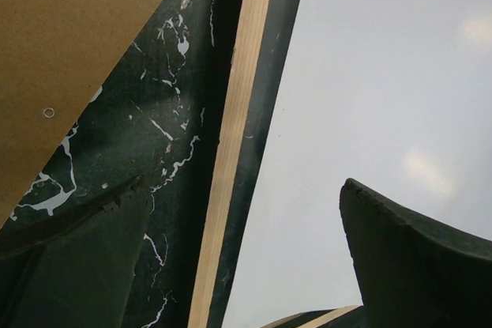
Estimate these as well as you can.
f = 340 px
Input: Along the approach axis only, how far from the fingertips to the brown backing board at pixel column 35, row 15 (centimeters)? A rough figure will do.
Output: 4
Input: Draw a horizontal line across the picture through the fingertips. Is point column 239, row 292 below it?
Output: yes
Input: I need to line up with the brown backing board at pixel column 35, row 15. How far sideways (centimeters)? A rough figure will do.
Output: 8 to the left
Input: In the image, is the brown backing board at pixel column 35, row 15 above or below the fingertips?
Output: above
